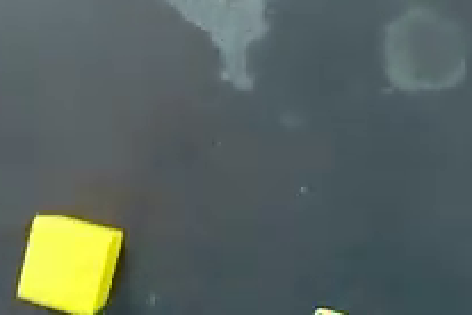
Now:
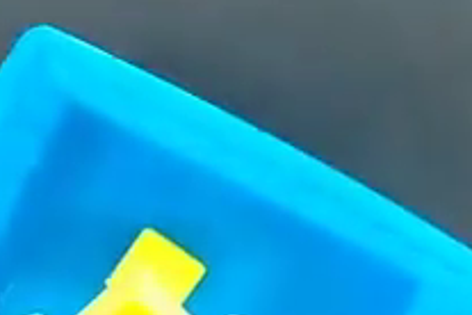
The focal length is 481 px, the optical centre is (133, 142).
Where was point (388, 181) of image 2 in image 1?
out of view
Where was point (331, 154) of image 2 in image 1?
out of view
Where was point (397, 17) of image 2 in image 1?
[443, 227]
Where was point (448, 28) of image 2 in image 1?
out of view
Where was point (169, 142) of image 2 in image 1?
out of view
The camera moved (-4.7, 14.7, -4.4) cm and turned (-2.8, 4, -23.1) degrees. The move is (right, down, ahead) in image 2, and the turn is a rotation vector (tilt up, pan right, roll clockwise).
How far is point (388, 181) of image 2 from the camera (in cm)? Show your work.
Match in image 1: out of view, so can't triangulate
Depth ~ 22.3 cm
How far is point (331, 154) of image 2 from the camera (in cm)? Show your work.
Match in image 1: out of view, so can't triangulate
Depth ~ 22.6 cm
